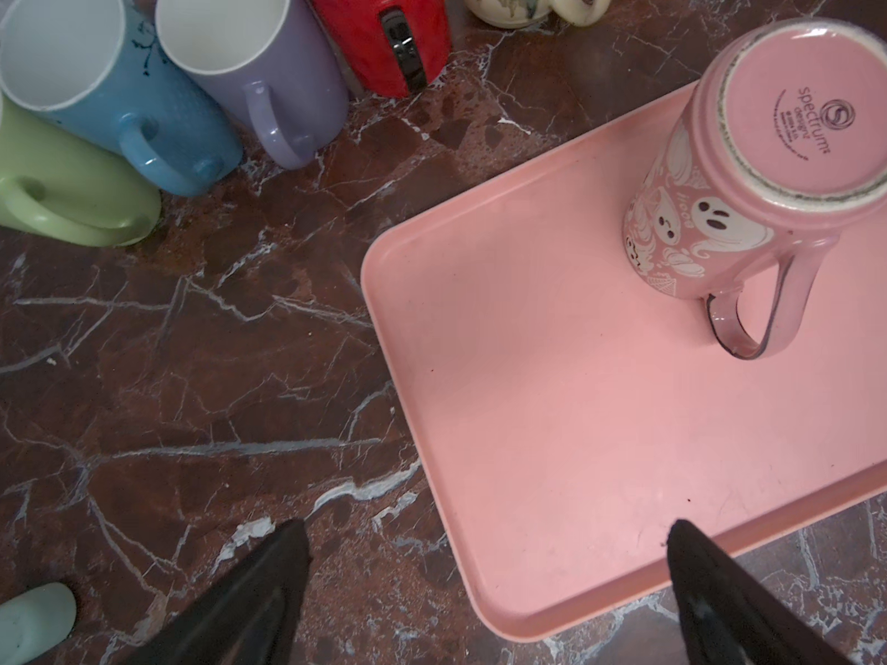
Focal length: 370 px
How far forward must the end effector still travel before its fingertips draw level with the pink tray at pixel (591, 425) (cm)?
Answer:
13.3 cm
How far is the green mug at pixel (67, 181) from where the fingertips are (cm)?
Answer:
32.7 cm
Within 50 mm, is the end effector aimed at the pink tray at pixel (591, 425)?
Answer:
Nope
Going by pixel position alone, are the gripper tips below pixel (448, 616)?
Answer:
Nope
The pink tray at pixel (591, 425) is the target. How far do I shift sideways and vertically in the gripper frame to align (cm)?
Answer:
Right by 6.7 cm; down by 7.7 cm
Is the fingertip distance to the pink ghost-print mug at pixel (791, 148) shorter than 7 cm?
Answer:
Nope
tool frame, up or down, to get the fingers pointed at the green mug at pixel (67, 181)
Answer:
Up
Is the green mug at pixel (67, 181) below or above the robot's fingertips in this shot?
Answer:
Above
